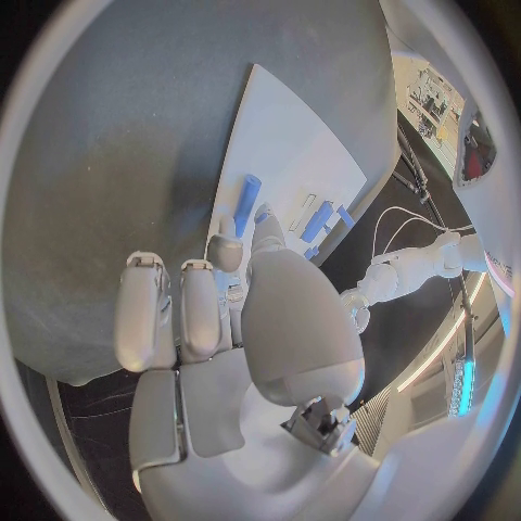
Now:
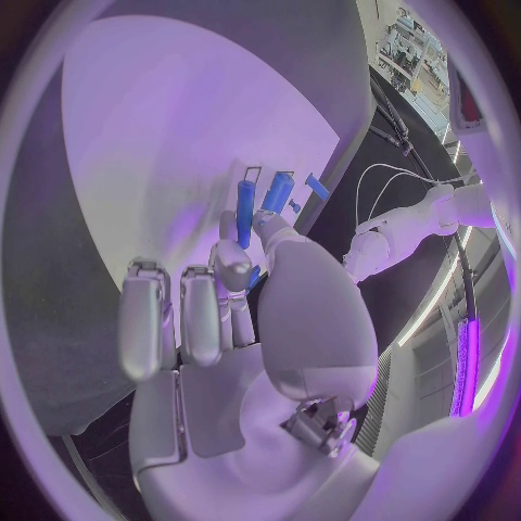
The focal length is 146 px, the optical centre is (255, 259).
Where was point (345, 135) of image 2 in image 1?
[372, 176]
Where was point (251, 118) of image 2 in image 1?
[320, 162]
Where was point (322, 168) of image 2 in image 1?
[350, 202]
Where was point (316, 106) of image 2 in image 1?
[354, 157]
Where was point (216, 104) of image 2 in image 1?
[308, 151]
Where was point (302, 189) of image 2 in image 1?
[334, 215]
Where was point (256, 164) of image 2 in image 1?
[314, 191]
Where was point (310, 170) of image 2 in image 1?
[342, 202]
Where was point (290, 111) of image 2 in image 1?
[339, 160]
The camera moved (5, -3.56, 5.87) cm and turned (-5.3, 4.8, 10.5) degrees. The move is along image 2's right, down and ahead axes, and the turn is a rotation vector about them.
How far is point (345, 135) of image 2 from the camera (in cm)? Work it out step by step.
In image 1: (372, 176)
Lens distortion: too large to triangulate
Depth ≈ 25.7 cm
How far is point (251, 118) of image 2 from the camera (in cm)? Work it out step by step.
In image 1: (320, 162)
Lens distortion: too large to triangulate
Depth ≈ 9.1 cm
